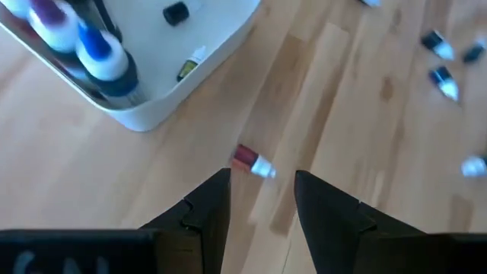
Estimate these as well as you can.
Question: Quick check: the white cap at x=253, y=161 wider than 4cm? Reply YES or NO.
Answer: NO.

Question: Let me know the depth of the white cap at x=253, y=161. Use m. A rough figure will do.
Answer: 0.25

